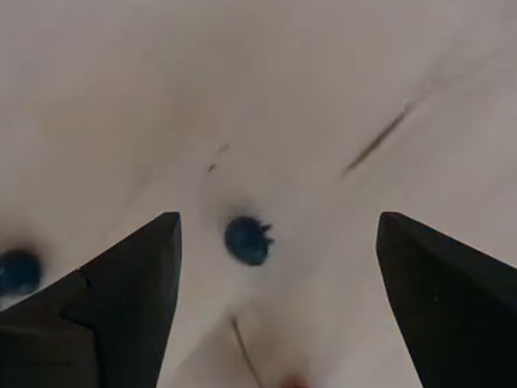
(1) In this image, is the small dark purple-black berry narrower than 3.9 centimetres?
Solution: Yes.
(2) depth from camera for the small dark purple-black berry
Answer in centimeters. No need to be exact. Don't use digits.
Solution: Sixteen centimetres.
